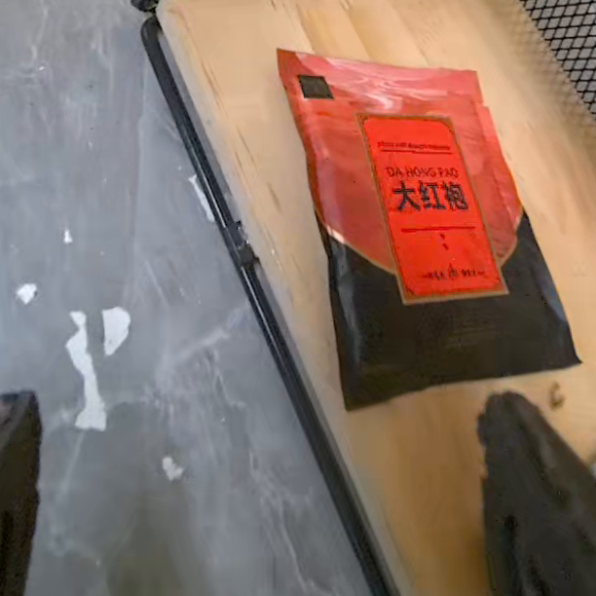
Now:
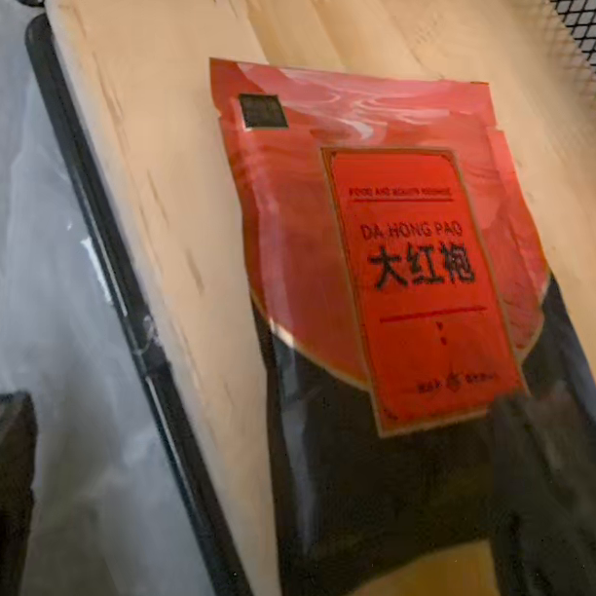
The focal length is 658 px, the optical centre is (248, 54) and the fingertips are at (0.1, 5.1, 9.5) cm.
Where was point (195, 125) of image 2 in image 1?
[269, 96]
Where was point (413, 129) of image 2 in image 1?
[421, 102]
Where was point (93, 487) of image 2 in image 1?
[208, 338]
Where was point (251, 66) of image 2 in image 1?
[305, 55]
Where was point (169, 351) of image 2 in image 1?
[258, 248]
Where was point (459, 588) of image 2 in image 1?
[457, 409]
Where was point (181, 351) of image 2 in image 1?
[267, 246]
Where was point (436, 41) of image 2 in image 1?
[437, 39]
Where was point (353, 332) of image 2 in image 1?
[384, 237]
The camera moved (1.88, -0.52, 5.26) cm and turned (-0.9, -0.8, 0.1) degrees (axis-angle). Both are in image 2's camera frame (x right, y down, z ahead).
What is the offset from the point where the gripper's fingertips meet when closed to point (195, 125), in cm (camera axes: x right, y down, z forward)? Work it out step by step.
Match in image 1: (269, 96)
Lens distortion: small
Without the rotation = (269, 96) rotated by (0.9, 0.8, -0.1) degrees = (278, 86)
Disparity in x = 278 − 195 = 83 px
Pixels from centre = 278 − 248 = 30 px
Depth = (focal length × move right − pixels from centre × move ahead) / disparity = (658 × 1.88 − 30 × 5.26) / 83 = (1237.04 − 157.8) / 83 = 1079.24 / 83 = 13.0 cm
Right of the camera = (x − centre x) × depth / focal length = (195 − 248) × 13.0 / 658 = -1.0 cm
Down from the camera = (y − centre y) × depth / focal length = (125 − 54) × 13.0 / 658 = 1.4 cm
From the fingertips = (right, down, depth) − fingertips = (-1.0, 1.4, 13.0) − (0.1, 5.1, 9.5) = (-1.1, -3.7, 3.5) cm
Between the fingers? no
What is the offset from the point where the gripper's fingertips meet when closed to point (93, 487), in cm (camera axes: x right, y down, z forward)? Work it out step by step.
Match in image 1: (208, 338)
Lens distortion: small
Without the rotation = (208, 338) rotated by (0.9, 0.8, -0.1) degrees = (218, 326)
Disparity in y = 326 − 487 = -161 px
Pixels from centre = 326 − 54 = 272 px
Depth = (focal length × move down − pixels from centre × move ahead) / disparity = (658 × (-0.52) − 272 × 5.26) / (-161) = (-342.16 − 1430.72) / (-161) = -1772.88 / (-161) = 11.0 cm
Right of the camera ≈ -2.6 cm
Down from the camera ≈ 6.8 cm
From the fingertips = (right, down, depth) − fingertips = (-2.6, 6.8, 11.0) − (0.1, 5.1, 9.5) = (-2.7, 1.7, 1.5) cm
Between the fingers? no
